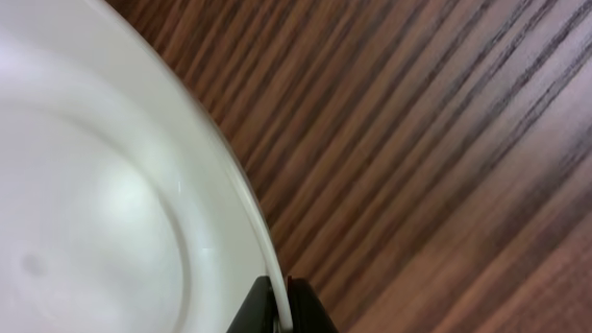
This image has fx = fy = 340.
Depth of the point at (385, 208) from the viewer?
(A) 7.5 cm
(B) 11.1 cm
(B) 11.1 cm
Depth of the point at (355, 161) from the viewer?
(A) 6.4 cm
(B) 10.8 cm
(B) 10.8 cm
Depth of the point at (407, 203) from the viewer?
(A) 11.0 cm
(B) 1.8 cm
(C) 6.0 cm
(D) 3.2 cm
(A) 11.0 cm
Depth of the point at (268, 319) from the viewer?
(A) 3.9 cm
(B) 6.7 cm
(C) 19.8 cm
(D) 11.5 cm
(B) 6.7 cm
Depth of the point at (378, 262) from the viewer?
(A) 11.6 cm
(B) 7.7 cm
(A) 11.6 cm
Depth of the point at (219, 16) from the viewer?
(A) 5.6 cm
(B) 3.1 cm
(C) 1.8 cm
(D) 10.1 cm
(D) 10.1 cm
